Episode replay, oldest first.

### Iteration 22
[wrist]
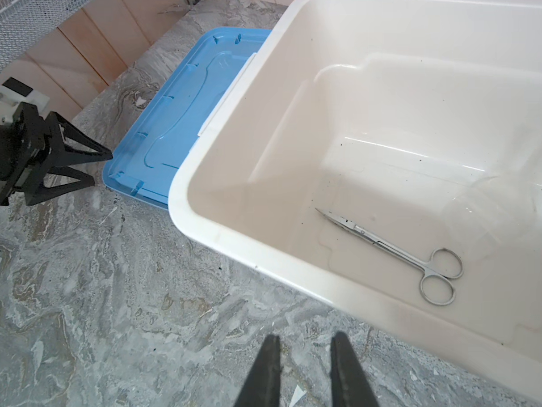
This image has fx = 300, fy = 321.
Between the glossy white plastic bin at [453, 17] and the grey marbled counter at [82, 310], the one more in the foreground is the glossy white plastic bin.

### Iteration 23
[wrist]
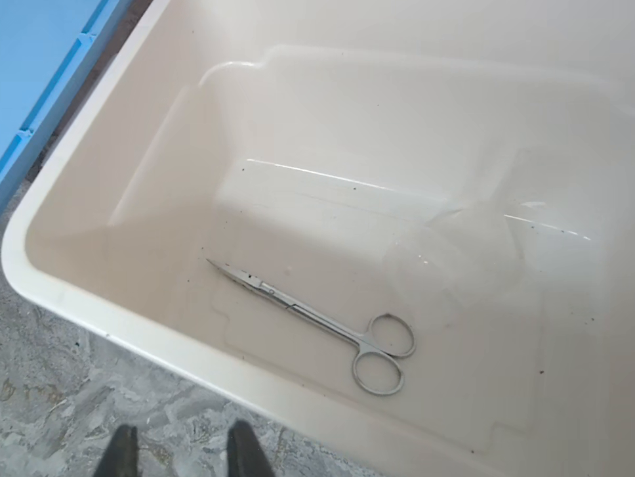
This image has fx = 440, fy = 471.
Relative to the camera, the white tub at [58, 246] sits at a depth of 0.20 m.
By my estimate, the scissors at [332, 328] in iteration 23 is 0.34 m from the camera.
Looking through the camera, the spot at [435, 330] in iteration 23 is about 0.35 m away.
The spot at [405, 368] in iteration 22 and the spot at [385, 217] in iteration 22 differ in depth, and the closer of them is the spot at [405, 368] in iteration 22.
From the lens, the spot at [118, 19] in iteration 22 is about 0.62 m away.
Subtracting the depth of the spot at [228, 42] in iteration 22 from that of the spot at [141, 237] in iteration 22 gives -0.13 m.
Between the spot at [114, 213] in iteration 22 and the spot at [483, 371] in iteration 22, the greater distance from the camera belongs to the spot at [114, 213] in iteration 22.
